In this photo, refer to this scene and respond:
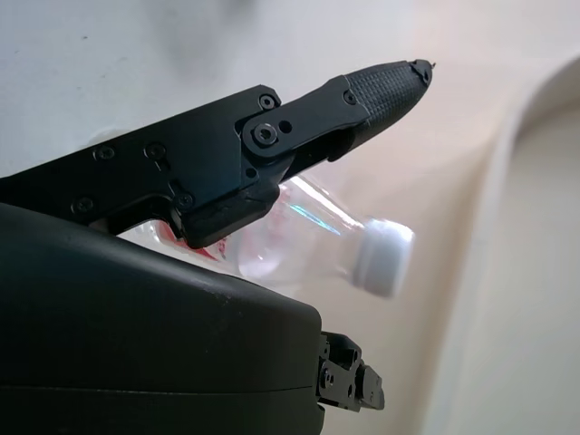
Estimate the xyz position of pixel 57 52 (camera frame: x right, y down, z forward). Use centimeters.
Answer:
(-11.5, -8.0, 16.9)

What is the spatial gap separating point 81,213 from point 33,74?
0.138 meters

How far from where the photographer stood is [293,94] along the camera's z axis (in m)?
0.381

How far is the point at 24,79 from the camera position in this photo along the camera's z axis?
6.24 inches

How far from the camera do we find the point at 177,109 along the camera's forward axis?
24.4 centimetres

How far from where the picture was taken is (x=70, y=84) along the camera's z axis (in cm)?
17.6

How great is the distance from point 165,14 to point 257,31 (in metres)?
0.111

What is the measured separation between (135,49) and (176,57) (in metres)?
0.034

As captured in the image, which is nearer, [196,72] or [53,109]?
[53,109]

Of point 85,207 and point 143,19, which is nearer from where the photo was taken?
point 85,207

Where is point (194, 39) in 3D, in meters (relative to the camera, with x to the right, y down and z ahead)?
(-0.073, -0.127, 0.251)

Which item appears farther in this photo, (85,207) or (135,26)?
(135,26)

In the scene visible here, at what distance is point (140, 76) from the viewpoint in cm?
21.4

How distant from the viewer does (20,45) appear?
6.14 inches

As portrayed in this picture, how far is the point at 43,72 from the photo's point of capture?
16.5 cm

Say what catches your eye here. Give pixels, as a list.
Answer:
- bottle (309, 236)

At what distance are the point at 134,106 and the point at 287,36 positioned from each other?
0.688 ft

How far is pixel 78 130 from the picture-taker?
0.598 ft
